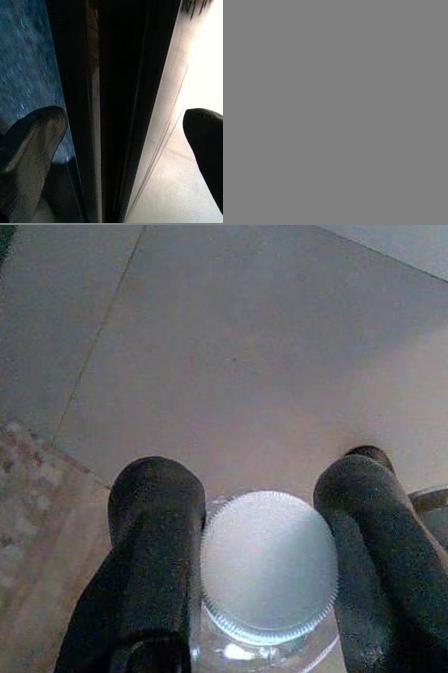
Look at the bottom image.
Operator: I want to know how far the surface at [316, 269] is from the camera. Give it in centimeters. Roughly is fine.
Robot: 64
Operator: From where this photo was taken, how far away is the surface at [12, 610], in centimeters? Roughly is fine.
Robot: 76
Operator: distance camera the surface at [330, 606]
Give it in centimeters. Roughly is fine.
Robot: 8
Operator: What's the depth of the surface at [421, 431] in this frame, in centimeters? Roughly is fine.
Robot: 62
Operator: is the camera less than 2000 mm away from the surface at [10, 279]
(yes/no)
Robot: yes
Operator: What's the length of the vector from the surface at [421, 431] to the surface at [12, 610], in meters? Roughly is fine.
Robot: 0.69
